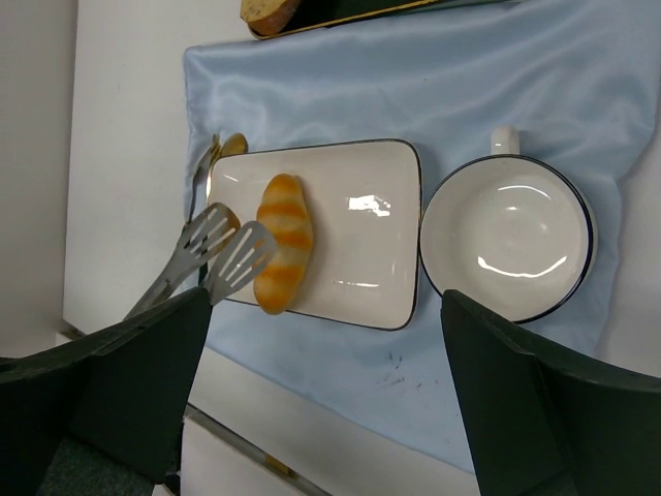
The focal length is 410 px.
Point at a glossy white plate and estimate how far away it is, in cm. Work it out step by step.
Pixel: (362, 185)
Edges: (314, 147), (314, 315)
Apparent size = 315 - 147 = 168 px
Physical size ≈ 15.2 cm
Depth = focal length * physical size / apparent size = 410 * 15.2 / 168 = 37.1 cm
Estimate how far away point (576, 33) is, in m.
0.254
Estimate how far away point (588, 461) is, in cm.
6.2
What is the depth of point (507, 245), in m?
0.287
